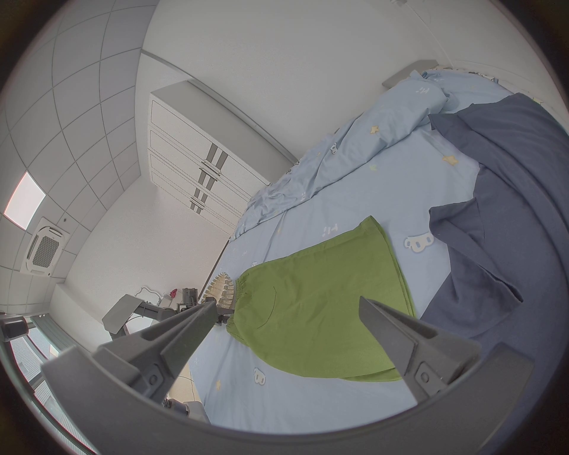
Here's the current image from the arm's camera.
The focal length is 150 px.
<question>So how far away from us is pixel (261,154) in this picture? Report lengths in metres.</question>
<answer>1.443 metres</answer>
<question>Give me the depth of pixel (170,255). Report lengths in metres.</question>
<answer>2.529 metres</answer>
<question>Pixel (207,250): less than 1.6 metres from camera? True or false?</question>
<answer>false</answer>
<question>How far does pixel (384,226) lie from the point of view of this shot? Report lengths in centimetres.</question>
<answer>27.3 centimetres</answer>
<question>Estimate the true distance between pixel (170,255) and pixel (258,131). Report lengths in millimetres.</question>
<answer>2686 millimetres</answer>
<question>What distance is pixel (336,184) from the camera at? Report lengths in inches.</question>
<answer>20.3 inches</answer>
